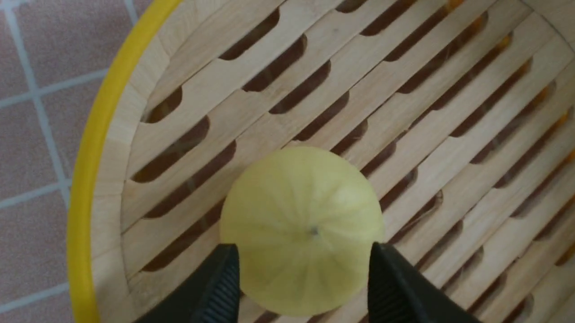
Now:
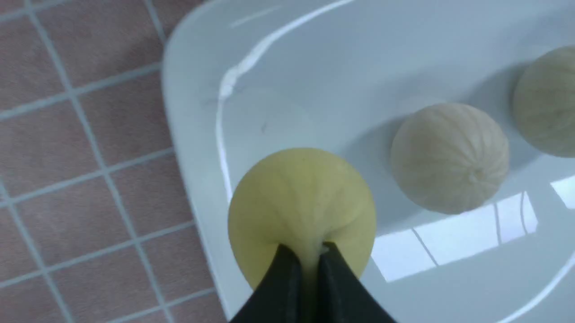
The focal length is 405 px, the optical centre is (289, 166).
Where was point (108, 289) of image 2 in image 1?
out of view
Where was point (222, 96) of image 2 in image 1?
out of view
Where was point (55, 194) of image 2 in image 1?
out of view
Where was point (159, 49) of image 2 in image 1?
out of view
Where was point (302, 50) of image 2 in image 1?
out of view
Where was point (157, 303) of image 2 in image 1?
out of view
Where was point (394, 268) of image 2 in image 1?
out of view
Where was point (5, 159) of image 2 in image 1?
out of view
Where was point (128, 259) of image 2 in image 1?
out of view
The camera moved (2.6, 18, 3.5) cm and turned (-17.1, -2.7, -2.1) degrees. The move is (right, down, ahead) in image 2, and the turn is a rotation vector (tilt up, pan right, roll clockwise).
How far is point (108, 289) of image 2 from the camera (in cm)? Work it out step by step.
Same point in image 1: out of view, so can't triangulate
Estimated depth: about 21.0 cm
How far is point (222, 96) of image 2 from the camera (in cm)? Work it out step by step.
Same point in image 1: out of view, so can't triangulate
Estimated depth: about 18.5 cm
